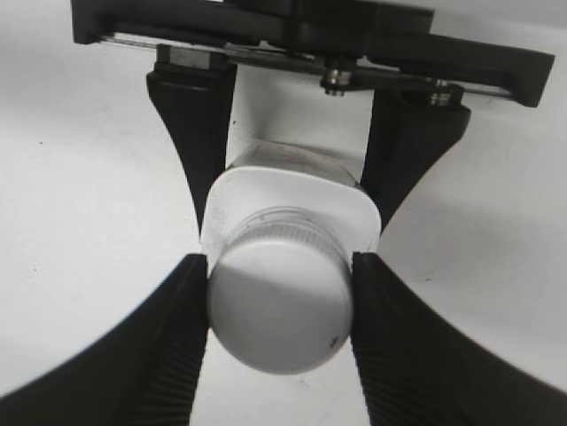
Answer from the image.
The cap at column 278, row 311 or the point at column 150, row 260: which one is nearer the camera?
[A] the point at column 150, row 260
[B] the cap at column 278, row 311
[B]
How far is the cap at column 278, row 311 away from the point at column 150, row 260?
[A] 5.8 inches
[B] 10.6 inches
[A]
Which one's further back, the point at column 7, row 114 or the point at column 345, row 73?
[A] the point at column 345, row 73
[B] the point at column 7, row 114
[B]
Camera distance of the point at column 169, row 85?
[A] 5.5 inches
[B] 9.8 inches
[A]
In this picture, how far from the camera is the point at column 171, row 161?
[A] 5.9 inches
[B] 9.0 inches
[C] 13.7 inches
[B]
